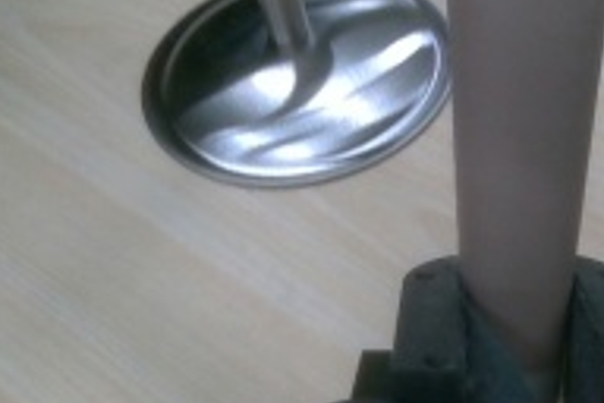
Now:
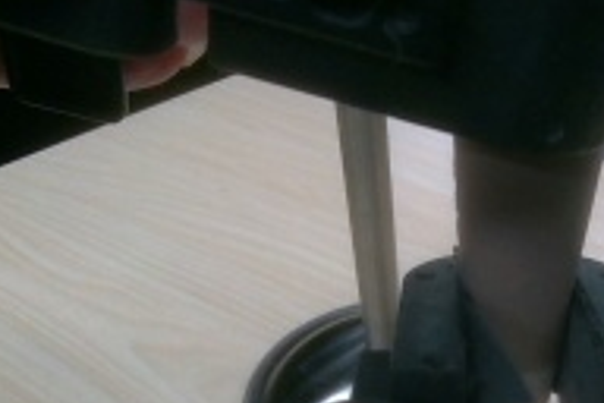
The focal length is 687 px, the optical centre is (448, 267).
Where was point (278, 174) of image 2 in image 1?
out of view
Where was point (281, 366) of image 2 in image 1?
[183, 42]
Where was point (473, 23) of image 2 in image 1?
moved
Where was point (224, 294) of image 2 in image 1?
out of view
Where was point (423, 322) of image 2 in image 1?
on the gripper
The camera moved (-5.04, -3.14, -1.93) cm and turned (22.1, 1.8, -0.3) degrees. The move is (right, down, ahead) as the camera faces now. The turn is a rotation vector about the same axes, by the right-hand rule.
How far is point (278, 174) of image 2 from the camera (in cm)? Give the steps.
Same point in image 1: out of view, so can't triangulate
Depth by eye ~ 54.3 cm
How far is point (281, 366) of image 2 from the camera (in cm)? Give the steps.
Same point in image 1: (183, 42)
Lens distortion: small
Without the rotation = (183, 42) rotated by (-22.1, -1.8, 0.3) degrees = (172, 312)
Parallax in x = 172 - 281 = -109 px
Pixels from centre = 172 - 448 = -276 px
Depth = (focal length * move right - pixels from centre * move ahead) / parallax = (687 * (-5.04) - (-276) * (-1.93)) / (-109) = (-3462.48 - 532.68) / (-109) = -3995.16 / (-109) = 36.7 cm
